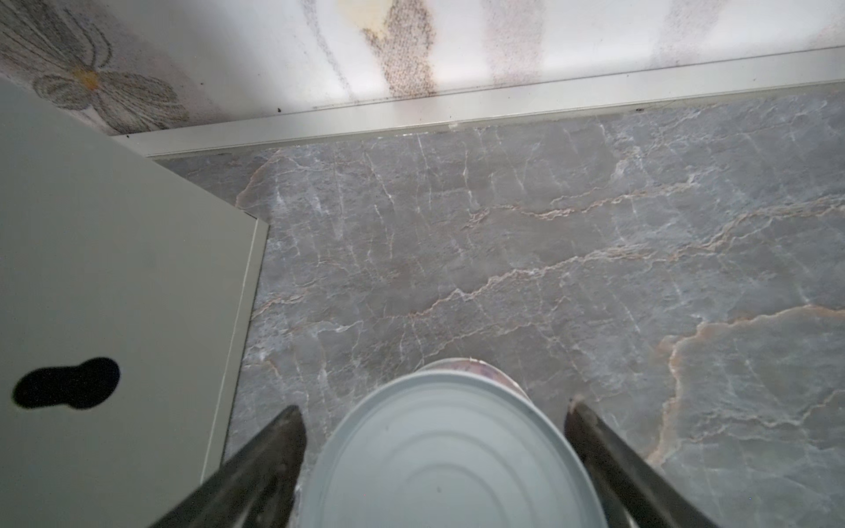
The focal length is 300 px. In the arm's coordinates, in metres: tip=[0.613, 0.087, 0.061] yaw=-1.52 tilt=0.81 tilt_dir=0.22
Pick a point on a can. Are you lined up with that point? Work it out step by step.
Can: pixel (450, 461)
Spot straight below the gripper: (430, 423)
Gap right in the image ≈ 0.008 m
Gap up in the image ≈ -0.005 m
Image right, in the arm's axes = (cos(yaw), sin(yaw)) = (cos(-1.52), sin(-1.52)) = (0.051, -0.999)
Image up, in the arm's axes = (-sin(yaw), cos(yaw)) = (0.999, 0.051)
Move = gap right * image right + gap up * image up = 0.008 * (0.051, -0.999) + (-0.005) * (0.999, 0.051) = (-0.005, -0.008) m
Target = tip + move = (0.613, 0.087) + (-0.005, -0.008) = (0.608, 0.079) m
Distance to move = sqrt((-0.005)^2 + (-0.008)^2) = 0.009 m
Lined up (within 0.02 m)? 0.009 < 0.02, so yes
